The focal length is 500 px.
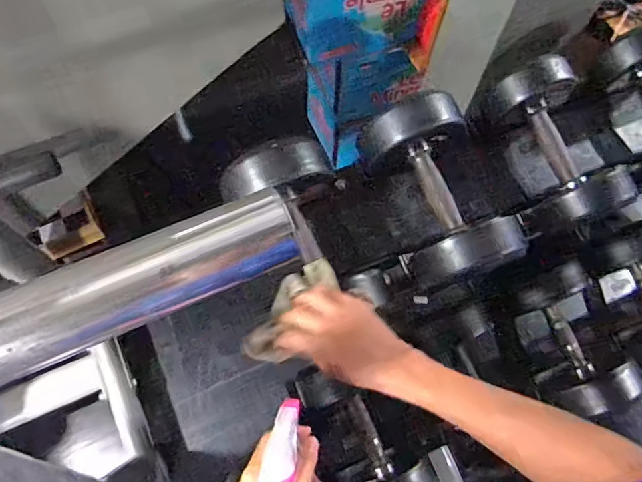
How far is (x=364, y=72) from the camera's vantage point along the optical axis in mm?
1381

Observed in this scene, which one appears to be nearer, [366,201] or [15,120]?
[366,201]

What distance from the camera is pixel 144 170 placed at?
1562 millimetres

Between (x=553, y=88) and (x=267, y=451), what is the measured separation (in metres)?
0.660

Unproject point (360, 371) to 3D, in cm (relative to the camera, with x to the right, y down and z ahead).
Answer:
(4.2, 13.6, 51.7)

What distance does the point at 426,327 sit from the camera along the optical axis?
0.911 m

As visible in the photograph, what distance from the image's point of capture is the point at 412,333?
36.14 inches

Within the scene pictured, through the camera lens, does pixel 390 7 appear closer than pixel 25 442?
Yes

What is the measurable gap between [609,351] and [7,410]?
4.812 ft

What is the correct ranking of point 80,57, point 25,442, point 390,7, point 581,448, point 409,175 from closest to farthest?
point 581,448
point 409,175
point 80,57
point 390,7
point 25,442

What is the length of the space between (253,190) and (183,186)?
1028 mm

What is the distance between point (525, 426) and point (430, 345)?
45.7 centimetres

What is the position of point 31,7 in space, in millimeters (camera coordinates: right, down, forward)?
(-439, -354, 762)

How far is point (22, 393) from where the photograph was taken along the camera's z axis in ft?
4.335

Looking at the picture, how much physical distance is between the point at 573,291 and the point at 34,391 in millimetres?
1355

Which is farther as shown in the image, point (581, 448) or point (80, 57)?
point (80, 57)

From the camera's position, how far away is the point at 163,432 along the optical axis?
4.758ft

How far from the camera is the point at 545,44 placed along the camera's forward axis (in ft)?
3.953

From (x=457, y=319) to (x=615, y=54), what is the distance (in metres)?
0.536

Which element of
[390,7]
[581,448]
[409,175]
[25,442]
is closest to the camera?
[581,448]

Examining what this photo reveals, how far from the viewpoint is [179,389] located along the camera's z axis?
151.9 cm

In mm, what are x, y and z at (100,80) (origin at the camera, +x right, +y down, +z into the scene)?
(-393, -285, 893)

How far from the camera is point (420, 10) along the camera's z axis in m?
1.231
